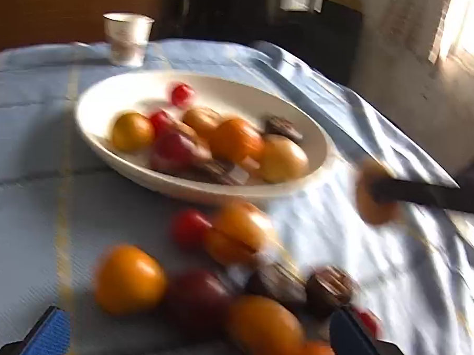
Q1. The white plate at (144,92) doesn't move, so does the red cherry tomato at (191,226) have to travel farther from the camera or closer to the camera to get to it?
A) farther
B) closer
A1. A

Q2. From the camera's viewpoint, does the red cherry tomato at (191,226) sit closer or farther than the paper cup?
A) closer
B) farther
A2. A

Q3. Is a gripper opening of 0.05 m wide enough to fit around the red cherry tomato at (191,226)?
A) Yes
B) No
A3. A

